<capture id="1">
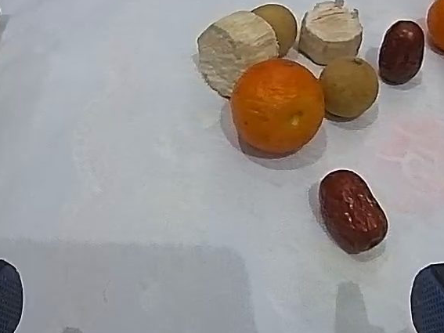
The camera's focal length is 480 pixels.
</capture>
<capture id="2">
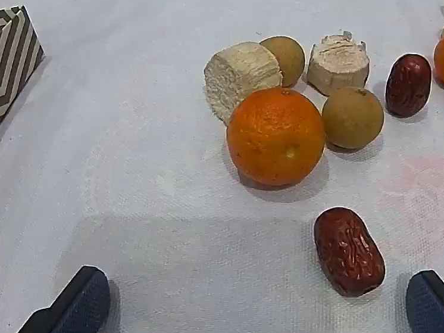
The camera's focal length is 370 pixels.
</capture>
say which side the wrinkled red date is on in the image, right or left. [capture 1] right
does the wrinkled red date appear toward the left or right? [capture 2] right
